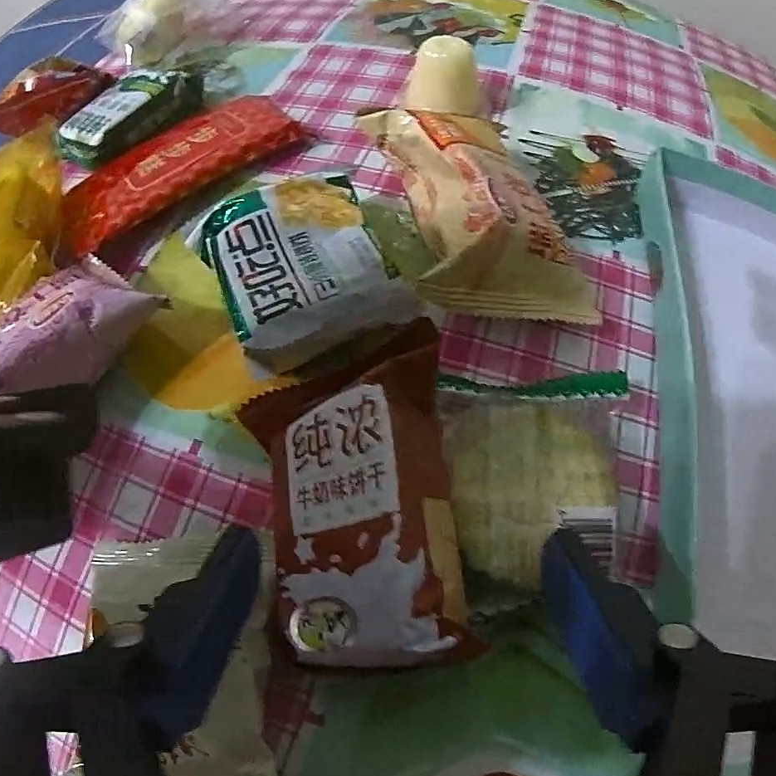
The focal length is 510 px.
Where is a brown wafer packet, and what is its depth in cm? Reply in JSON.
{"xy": [370, 589], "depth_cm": 10.4}
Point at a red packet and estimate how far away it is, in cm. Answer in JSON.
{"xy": [163, 170], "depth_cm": 19.2}
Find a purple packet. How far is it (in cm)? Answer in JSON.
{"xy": [70, 327], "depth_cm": 13.4}
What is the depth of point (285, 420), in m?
0.134
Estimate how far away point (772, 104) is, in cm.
25.6
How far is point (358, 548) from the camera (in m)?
0.109
